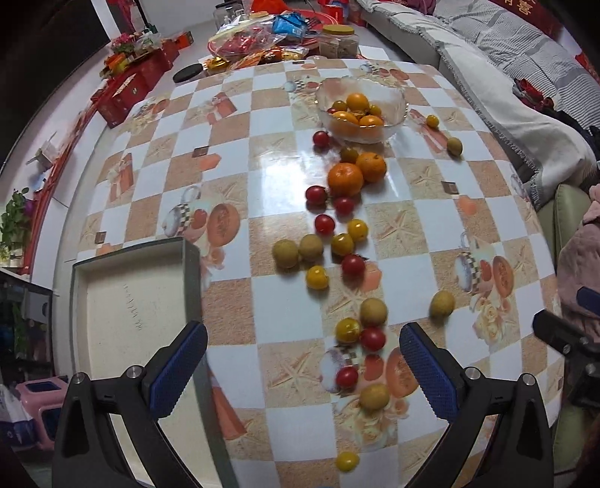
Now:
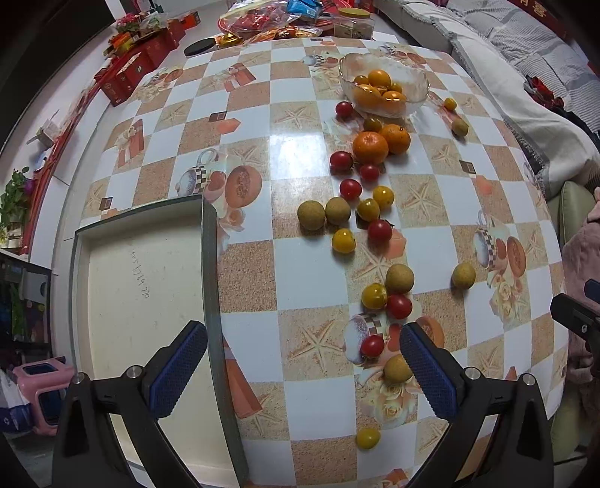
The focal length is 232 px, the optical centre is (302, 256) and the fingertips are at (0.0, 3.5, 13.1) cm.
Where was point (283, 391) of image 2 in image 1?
[265, 417]
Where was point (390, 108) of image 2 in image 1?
[367, 135]
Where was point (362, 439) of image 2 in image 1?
[341, 462]
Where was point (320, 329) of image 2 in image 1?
[297, 361]
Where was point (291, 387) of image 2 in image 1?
[272, 413]
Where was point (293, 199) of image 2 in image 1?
[269, 237]
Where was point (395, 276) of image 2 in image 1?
[368, 311]
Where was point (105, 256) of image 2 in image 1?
[101, 289]
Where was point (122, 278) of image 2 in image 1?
[117, 310]
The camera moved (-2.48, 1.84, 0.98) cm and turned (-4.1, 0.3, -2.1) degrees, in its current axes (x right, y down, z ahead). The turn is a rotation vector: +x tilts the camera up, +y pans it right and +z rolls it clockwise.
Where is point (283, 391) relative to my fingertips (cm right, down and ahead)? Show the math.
Match in image 1: (265, 417)
Lens distortion: too large to triangulate
Depth by eye ≈ 18.3 cm
Right of the camera ≈ -1.7 cm
Down from the camera ≈ 12.2 cm
From the fingertips = (right, down, depth) - fingertips = (-1.7, 12.2, 18.3) - (0.0, 3.5, 13.1) = (-1.7, 8.7, 5.2) cm
Between the fingers? no
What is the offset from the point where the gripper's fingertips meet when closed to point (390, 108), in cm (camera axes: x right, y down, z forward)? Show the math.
Match in image 1: (367, 135)
Lens distortion: too large to triangulate
Depth by eye ≈ 22.2 cm
Right of the camera ≈ 10.6 cm
Down from the camera ≈ -17.7 cm
From the fingertips = (right, down, depth) - fingertips = (10.6, -17.7, 22.2) - (0.0, 3.5, 13.1) = (10.6, -21.2, 9.1) cm
Between the fingers? no
